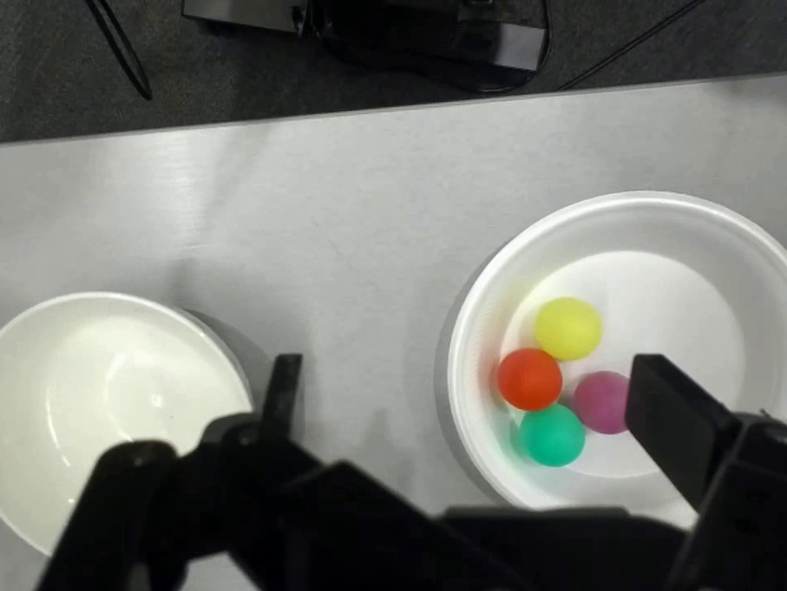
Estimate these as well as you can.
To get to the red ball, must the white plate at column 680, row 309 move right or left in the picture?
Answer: left
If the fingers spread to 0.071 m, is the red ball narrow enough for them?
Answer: yep
